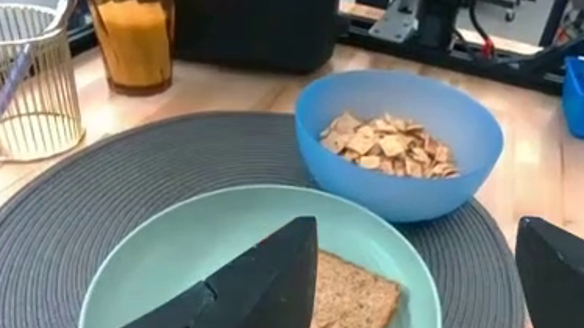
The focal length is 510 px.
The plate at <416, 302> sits 30.9 centimetres from the camera.
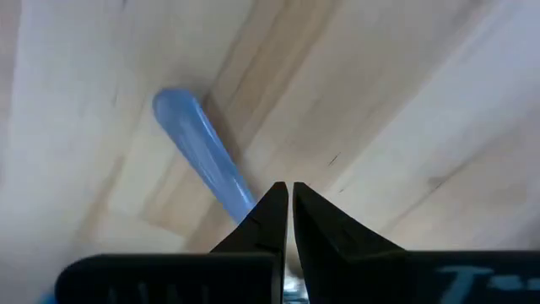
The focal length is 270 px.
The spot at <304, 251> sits 8.7 centimetres from the camera.
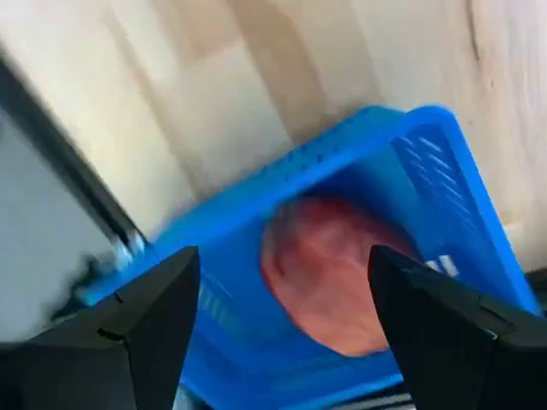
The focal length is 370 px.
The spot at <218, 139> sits 17.8 centimetres from the camera.
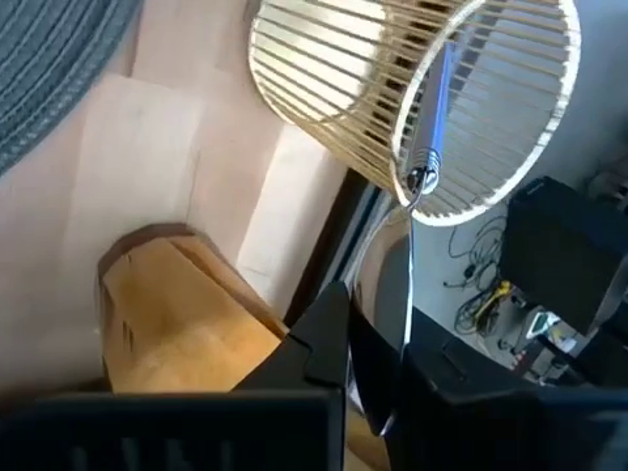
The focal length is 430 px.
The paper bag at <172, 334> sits 16.3 centimetres from the camera.
